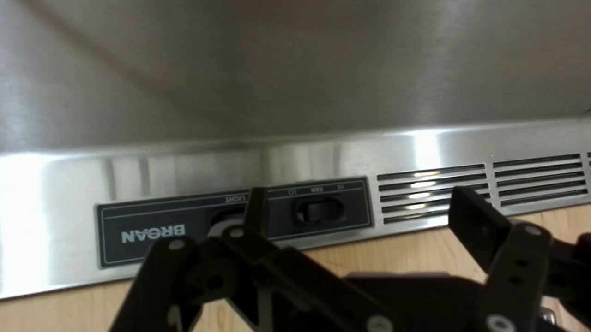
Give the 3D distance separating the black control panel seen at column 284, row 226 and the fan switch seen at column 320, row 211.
I'd say 22mm.
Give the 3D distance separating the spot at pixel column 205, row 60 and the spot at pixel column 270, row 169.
I'd say 78mm.
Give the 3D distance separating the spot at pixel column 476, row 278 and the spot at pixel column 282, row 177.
I'd say 143mm.
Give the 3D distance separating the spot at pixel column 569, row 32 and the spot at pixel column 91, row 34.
I'd say 186mm.
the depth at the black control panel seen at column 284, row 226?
The camera is 186mm from the black control panel seen at column 284, row 226.
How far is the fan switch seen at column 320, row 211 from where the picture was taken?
Its depth is about 188mm.
